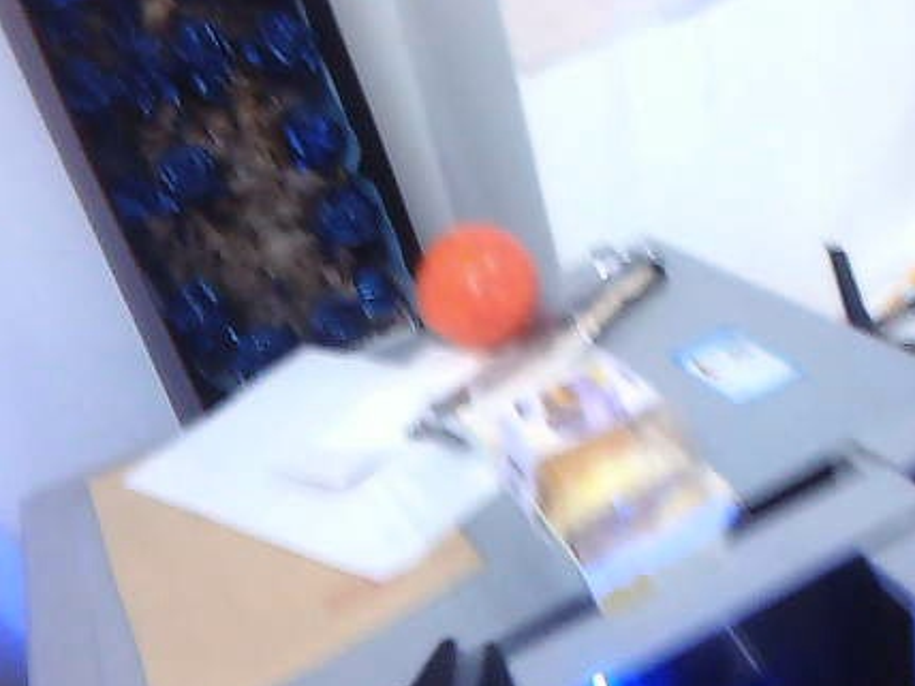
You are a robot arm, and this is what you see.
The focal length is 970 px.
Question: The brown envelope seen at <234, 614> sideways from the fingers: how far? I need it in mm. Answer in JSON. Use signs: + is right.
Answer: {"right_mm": -141}

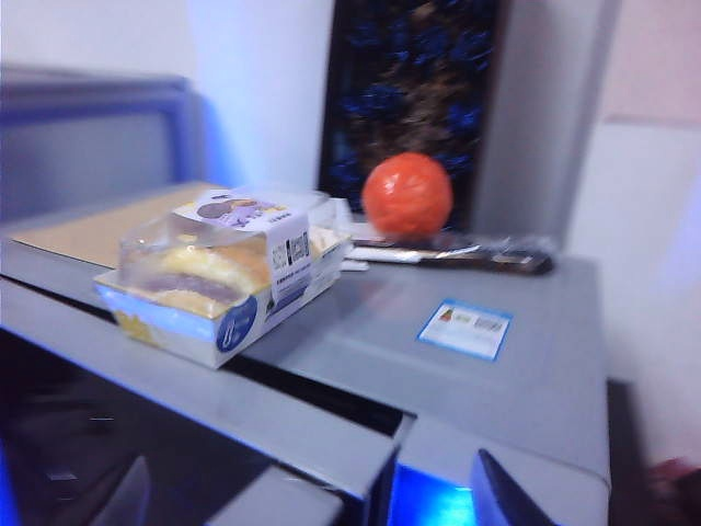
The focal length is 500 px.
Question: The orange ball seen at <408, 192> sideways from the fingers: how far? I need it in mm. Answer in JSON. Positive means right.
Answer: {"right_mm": 44}

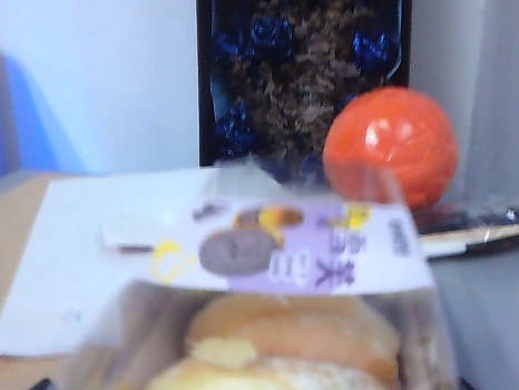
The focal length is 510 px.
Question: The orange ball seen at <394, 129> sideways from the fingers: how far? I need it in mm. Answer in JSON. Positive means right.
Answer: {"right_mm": 56}

